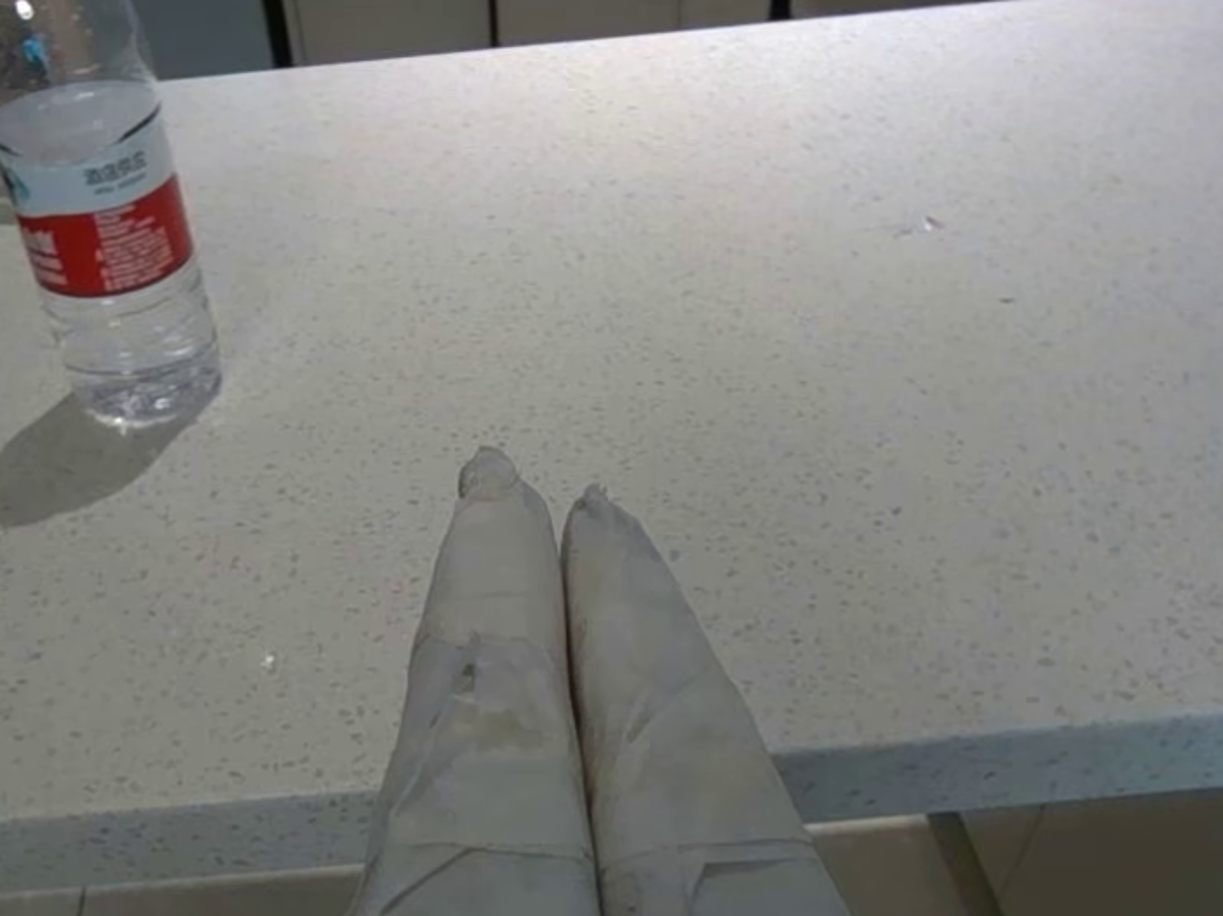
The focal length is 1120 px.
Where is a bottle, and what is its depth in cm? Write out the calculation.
Pixel: (107, 206)
Opposite edges: (15, 213), (174, 166)
Apparent span = √((174 - 15)² + (213 - 166)²) = 166 px
Physical span ≈ 6.0 cm
Depth = focal length · physical span / apparent span = 1120 · 6.0 / 166 = 40.5 cm
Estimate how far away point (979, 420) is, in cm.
42.9
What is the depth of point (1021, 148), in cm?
58.5
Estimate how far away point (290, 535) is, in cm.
41.1
